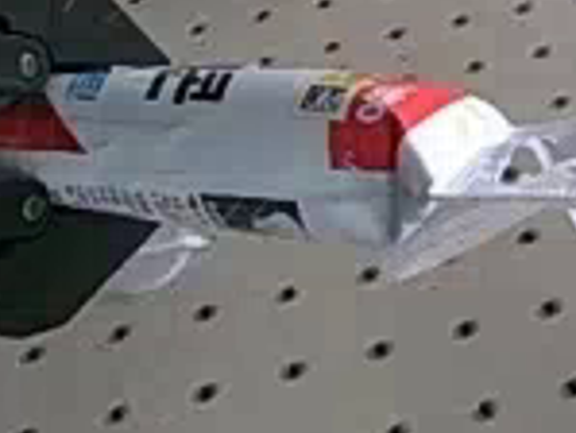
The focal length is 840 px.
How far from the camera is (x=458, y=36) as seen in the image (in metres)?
0.36

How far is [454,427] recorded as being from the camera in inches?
10.58

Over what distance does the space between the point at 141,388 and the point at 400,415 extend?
8.7 cm

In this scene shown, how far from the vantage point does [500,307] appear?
287mm

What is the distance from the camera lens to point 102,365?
0.31 m

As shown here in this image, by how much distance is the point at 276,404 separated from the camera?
28.9 cm

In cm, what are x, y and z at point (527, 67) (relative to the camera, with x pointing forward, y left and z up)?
(34.1, -10.0, 6.2)

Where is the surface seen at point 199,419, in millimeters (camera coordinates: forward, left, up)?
(293, 26, -65)

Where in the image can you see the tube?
[257, 144]

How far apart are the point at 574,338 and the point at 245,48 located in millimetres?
197

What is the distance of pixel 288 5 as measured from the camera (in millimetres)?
395

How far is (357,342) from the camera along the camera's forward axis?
0.29 m

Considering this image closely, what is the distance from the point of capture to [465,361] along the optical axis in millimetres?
279
